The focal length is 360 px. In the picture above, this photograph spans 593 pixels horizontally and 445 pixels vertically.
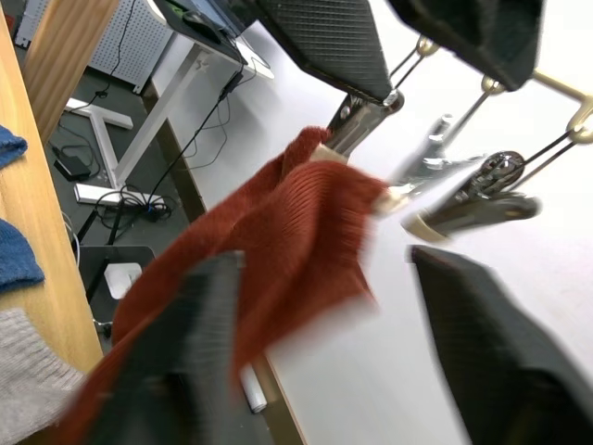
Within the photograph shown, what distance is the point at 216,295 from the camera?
0.267 ft

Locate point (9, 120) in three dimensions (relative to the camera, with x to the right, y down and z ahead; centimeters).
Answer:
(-23.8, -8.2, 29.6)

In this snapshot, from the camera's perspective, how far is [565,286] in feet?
2.237

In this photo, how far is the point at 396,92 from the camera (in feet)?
0.379

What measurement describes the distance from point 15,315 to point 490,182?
9.84 inches

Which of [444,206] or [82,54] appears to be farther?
[82,54]

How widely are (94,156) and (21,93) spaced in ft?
3.336

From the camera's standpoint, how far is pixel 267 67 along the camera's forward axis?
113.9 cm

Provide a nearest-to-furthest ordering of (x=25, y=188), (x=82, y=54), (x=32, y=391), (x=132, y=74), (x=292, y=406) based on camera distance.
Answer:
(x=32, y=391)
(x=25, y=188)
(x=82, y=54)
(x=292, y=406)
(x=132, y=74)

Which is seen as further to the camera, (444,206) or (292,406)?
(292,406)

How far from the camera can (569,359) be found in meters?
0.065

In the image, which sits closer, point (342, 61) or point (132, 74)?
point (342, 61)

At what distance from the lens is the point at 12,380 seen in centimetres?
18.6

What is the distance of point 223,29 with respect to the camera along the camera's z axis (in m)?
1.067

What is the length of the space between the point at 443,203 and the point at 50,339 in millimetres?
226

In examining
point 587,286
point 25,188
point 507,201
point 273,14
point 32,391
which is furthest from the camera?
point 587,286

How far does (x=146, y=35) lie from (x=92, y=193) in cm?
78.0

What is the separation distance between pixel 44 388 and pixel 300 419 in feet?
3.151

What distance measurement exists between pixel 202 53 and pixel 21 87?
0.742m

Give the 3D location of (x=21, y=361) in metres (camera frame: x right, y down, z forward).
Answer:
(-0.149, 0.076, 0.192)

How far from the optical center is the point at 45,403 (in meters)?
0.190

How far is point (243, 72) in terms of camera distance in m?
1.053

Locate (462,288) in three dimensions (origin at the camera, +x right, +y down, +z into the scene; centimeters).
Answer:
(3.6, 1.5, 7.8)
